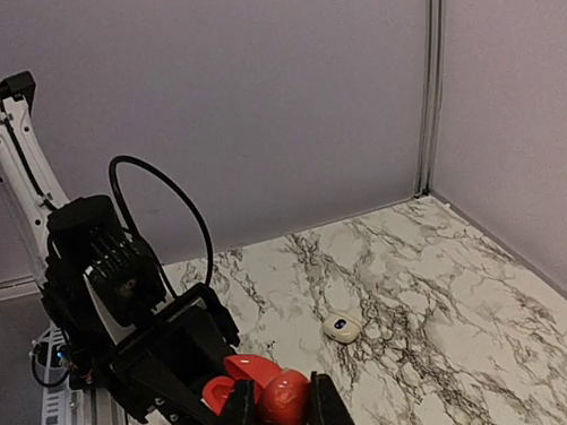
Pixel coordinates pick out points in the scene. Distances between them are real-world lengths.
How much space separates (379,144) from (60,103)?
0.65 m

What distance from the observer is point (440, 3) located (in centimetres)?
71.5

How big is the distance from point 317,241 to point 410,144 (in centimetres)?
34.2

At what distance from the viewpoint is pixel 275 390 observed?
3.56 inches

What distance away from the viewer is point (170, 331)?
0.23 metres

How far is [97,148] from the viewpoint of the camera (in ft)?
2.05

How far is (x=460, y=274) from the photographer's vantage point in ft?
2.09

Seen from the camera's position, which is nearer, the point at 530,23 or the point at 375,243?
the point at 530,23

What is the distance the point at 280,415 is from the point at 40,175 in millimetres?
368

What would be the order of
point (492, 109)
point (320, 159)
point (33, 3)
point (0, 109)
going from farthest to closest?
point (320, 159) > point (492, 109) > point (33, 3) > point (0, 109)

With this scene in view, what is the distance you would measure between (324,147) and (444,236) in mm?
306

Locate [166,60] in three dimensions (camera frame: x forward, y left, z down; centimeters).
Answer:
(60.3, 19.6, -25.5)

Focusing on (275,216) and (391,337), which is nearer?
(391,337)

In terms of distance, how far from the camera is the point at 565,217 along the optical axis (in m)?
0.56

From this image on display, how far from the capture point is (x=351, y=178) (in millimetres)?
854

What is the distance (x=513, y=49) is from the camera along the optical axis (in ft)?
1.90

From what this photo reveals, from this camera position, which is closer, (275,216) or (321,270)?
(321,270)

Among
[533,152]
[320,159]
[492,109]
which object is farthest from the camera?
[320,159]

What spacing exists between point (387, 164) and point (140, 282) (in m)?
0.77

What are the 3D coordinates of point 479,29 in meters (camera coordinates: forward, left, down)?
(0.643, -0.387, -0.355)

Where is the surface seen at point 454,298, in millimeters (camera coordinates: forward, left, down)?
(590, -280, 143)

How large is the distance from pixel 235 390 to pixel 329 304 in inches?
21.11

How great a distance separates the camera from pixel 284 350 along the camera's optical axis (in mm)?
531
